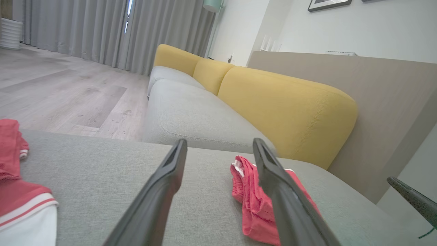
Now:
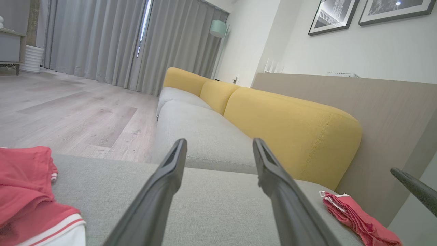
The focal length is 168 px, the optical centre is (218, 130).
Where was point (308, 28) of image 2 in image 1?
[308, 3]
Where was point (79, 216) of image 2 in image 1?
[50, 196]
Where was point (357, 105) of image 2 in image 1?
[355, 84]
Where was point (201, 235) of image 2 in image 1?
[192, 214]
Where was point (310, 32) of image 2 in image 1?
[309, 8]
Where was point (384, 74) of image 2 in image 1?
[383, 53]
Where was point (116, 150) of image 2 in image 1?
[105, 131]
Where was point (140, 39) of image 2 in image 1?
[128, 13]
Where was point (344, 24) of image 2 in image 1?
[345, 0]
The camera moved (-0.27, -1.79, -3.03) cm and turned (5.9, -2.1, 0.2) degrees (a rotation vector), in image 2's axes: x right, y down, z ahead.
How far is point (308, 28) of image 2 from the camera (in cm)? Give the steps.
Match in image 1: (308, 3)
Lens distortion: too large to triangulate
Estimated depth ~ 166.4 cm
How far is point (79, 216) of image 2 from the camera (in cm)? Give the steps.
Match in image 1: (50, 196)
Lens distortion: too large to triangulate
Estimated depth ~ 20.0 cm
